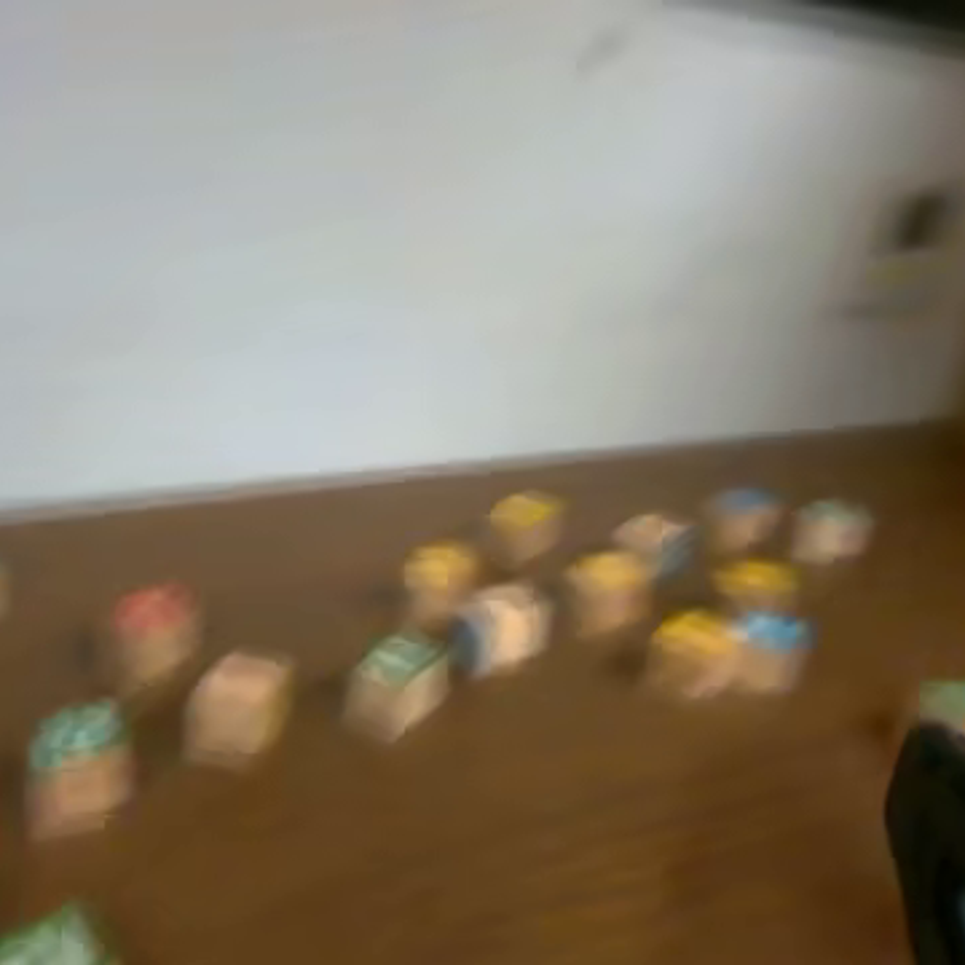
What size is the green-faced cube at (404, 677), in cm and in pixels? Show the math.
Physical size ≈ 5.7 cm
Opposite edges: (350, 723), (439, 649)
Apparent size = √((439 - 350)² + (723 - 649)²) = 116 px
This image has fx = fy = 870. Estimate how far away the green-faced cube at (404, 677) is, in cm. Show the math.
Distance = focal length · physical size / apparent size = 870 · 5.7 / 116 = 42.8 cm
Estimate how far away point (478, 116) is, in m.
0.639
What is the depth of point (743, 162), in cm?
76.6
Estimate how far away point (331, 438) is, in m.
0.686
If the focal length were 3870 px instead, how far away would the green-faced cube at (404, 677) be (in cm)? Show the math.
Distance = focal length · physical size / apparent size = 3870 · 5.7 / 116 = 190.2 cm
